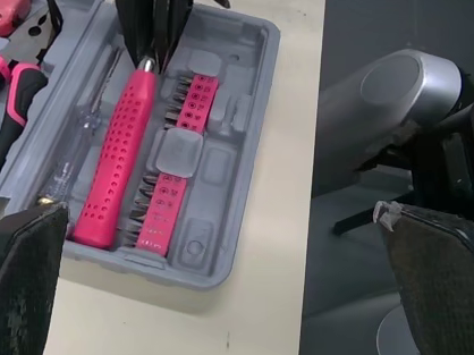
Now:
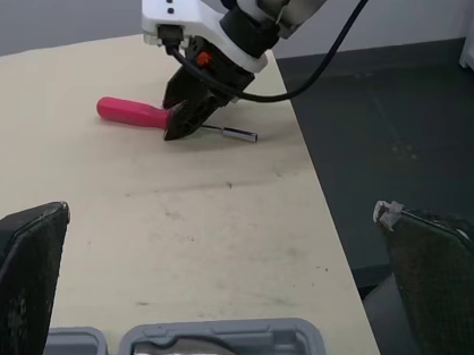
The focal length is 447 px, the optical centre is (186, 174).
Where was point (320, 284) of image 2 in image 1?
[294, 20]
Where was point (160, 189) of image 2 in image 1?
out of view
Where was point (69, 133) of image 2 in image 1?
out of view
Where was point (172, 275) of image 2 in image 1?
out of view
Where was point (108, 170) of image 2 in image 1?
out of view
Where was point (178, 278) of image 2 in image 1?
out of view
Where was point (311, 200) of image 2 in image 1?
out of view
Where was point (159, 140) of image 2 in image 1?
out of view
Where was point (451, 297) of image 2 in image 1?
on the gripper
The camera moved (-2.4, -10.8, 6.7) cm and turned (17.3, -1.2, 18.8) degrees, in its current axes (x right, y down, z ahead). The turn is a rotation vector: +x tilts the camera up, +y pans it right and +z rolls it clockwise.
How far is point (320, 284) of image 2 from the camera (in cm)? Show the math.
Match in image 1: (294, 20)
Lens distortion: small
Corrected for the turn = (294, 20) rotated by (-17.3, 1.2, -18.8) degrees = (266, 132)
Parallax in y = 132 - 284 = -152 px
Pixels from centre = 132 - 174 = -42 px
Depth = (focal length × move down - pixels from centre × move ahead) / parallax = (447 × (-10.8) - (-42) × 6.7) / (-152) = (-4827.6 - (-281.4)) / (-152) = -4546.2 / (-152) = 29.9 cm
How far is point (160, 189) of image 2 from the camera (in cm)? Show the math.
Match in image 1: out of view, so can't triangulate
Depth ≈ 38.4 cm
